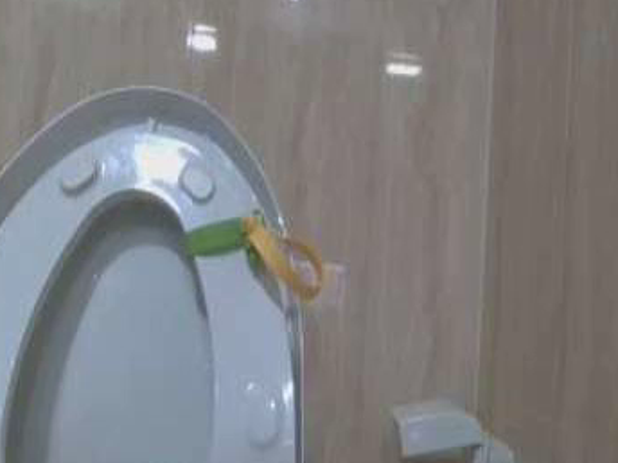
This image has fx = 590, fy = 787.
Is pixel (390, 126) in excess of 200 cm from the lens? no
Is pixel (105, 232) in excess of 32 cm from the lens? yes
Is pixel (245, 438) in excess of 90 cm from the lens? no
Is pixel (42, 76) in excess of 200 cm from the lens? no
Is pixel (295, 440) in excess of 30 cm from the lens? yes
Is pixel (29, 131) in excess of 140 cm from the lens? no
